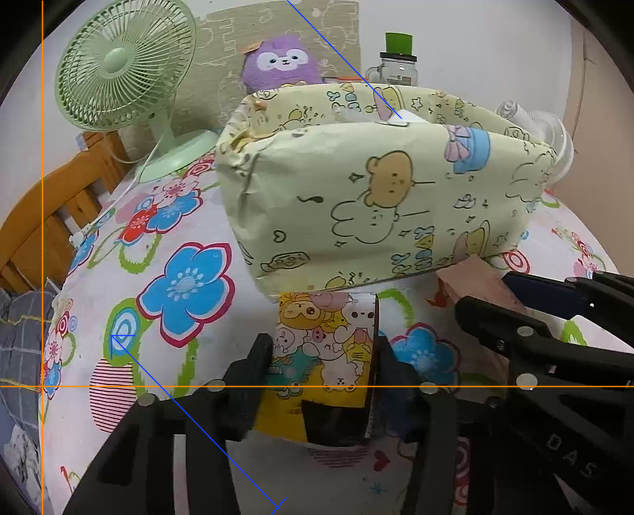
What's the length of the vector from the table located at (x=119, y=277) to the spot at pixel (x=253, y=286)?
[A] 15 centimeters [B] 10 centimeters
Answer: [A] 15 centimeters
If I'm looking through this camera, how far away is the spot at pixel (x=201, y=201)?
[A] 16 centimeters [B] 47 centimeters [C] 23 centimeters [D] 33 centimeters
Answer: [C] 23 centimeters
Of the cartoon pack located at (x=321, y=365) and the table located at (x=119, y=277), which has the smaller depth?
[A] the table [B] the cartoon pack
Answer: [B] the cartoon pack
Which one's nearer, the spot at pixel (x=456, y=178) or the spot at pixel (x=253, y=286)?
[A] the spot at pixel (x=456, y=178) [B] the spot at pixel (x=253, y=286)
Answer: [A] the spot at pixel (x=456, y=178)
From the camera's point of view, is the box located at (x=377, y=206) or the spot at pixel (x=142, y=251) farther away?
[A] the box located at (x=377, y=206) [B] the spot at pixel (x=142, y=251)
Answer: [B] the spot at pixel (x=142, y=251)
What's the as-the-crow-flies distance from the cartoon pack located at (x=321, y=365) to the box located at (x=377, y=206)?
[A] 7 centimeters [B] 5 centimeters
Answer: [A] 7 centimeters
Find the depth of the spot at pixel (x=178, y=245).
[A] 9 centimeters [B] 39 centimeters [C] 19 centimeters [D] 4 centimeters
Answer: [C] 19 centimeters
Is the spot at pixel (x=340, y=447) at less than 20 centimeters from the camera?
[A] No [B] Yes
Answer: [B] Yes
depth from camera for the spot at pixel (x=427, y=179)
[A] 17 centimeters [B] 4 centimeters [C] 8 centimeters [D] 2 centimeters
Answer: [C] 8 centimeters
